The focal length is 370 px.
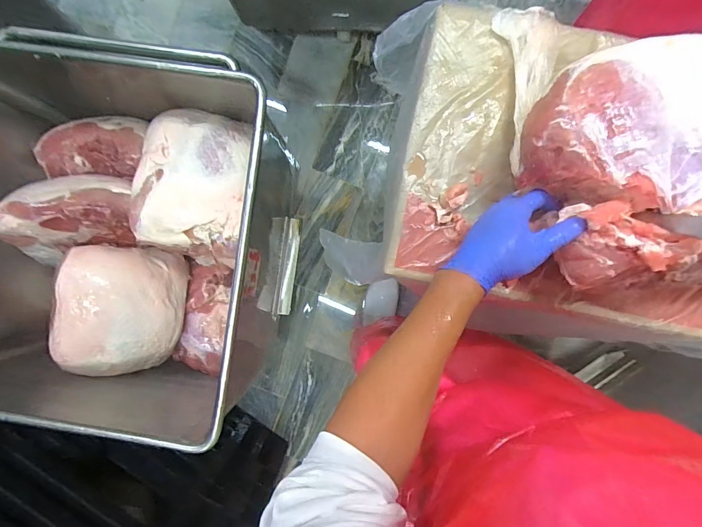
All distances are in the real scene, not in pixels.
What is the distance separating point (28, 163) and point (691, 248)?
1.144 metres

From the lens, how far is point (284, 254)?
954 millimetres

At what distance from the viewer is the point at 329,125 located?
123.3 centimetres

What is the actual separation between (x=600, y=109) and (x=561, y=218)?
115 mm

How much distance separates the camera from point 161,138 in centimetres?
68.2

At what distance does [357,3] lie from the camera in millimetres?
1055

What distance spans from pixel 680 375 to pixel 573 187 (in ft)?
2.306

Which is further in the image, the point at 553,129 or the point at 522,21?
the point at 522,21

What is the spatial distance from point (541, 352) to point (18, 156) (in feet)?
5.027

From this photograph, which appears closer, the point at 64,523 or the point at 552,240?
the point at 552,240

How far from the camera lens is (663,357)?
90.7 cm

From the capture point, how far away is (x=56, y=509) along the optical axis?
0.534m

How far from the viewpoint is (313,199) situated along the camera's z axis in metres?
1.230

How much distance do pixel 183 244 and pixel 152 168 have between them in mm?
150

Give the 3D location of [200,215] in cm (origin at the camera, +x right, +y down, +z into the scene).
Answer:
(-28.8, -9.2, 70.1)

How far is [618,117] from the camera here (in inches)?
14.09

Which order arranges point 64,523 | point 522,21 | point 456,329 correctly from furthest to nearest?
point 64,523
point 522,21
point 456,329

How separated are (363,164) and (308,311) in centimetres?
53.5

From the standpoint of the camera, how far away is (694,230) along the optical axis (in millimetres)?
368

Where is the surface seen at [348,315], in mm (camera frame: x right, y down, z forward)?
(-8, 182, 1294)

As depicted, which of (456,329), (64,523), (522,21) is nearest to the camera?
(456,329)

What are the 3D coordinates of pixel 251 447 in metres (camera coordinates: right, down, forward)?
(-0.322, 0.594, 1.182)

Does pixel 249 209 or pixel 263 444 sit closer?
pixel 249 209
